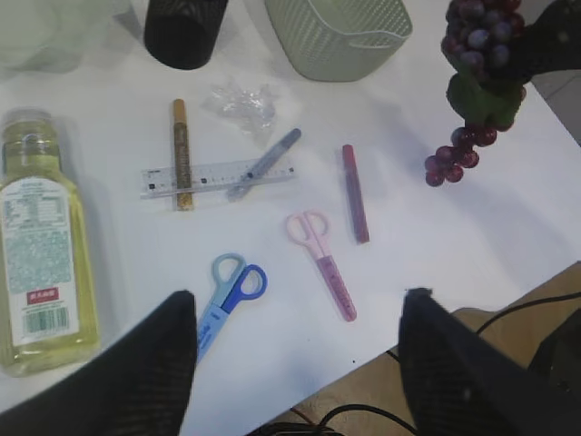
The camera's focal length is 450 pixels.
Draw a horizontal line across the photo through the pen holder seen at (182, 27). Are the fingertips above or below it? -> below
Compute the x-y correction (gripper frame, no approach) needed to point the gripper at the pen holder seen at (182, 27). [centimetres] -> left by 12 centimetres / up by 7 centimetres
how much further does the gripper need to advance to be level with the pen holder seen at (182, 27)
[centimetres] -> 40 centimetres
